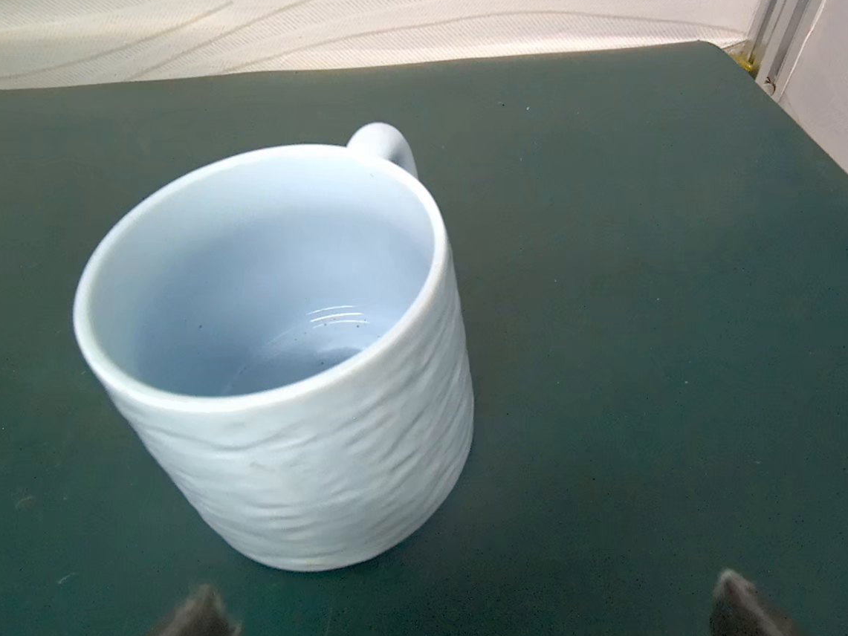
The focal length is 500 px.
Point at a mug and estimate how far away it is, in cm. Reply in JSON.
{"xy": [337, 466], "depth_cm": 13.3}
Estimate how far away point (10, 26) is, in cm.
37.2
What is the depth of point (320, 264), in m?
0.19
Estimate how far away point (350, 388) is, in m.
0.12
